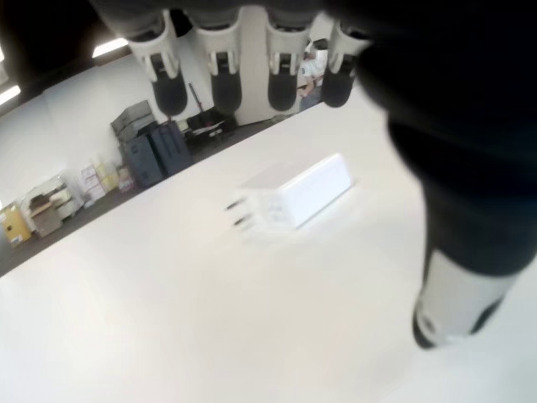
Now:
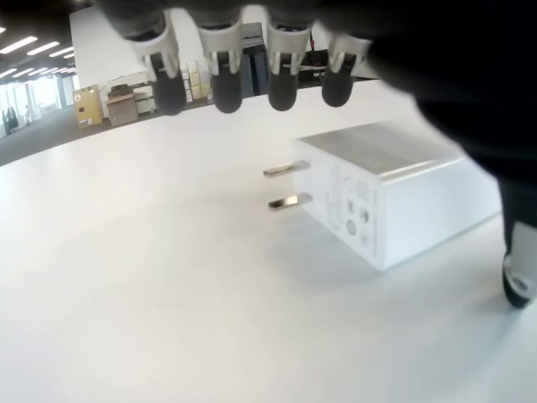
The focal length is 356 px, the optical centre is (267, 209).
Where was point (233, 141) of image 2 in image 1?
[186, 207]
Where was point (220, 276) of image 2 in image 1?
[223, 260]
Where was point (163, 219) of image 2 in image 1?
[174, 255]
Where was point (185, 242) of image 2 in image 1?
[196, 258]
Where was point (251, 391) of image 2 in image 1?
[259, 283]
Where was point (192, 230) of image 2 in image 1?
[196, 252]
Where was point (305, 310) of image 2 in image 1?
[268, 254]
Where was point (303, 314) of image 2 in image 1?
[268, 256]
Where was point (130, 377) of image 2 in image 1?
[206, 305]
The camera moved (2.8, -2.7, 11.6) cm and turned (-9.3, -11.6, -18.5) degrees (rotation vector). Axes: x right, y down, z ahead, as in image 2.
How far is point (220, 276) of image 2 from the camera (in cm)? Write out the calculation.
Match in image 1: (223, 260)
Lens distortion: small
With the camera's turn undone = (223, 260) rotated by (9.3, 11.6, 18.5) degrees = (290, 198)
Shift in y = 198 − 276 = -78 px
Pixels from centre = 198 − 209 = -11 px
Depth = (focal length × move down − pixels from centre × move ahead) / shift = (356 × (-2.7) − (-11) × 11.6) / (-78) = (-961.2 − (-127.6)) / (-78) = -833.6 / (-78) = 10.7 cm
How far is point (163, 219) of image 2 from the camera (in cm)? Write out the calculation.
Match in image 1: (174, 255)
Lens distortion: small
With the camera's turn undone = (174, 255) rotated by (9.3, 11.6, 18.5) degrees = (247, 178)
Shift in x = 247 − 163 = 84 px
Pixels from centre = 247 − 267 = -20 px
Depth = (focal length × move right − pixels from centre × move ahead) / shift = (356 × 2.8 − (-20) × 11.6) / 84 = (996.8 − (-232)) / 84 = 1228.8 / 84 = 14.6 cm
